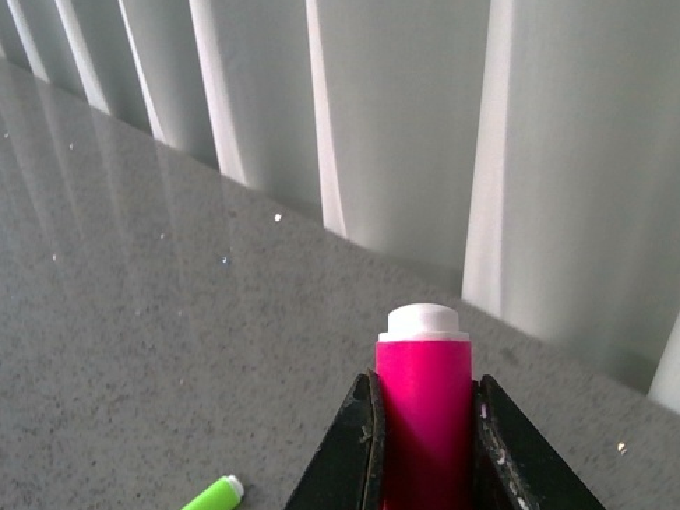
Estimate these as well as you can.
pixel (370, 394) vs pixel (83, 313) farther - Pixel (83, 313).
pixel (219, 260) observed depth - 52 cm.
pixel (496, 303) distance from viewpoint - 42 cm.
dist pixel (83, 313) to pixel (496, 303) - 31 cm.
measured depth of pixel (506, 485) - 7 cm.
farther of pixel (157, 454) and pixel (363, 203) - Pixel (363, 203).
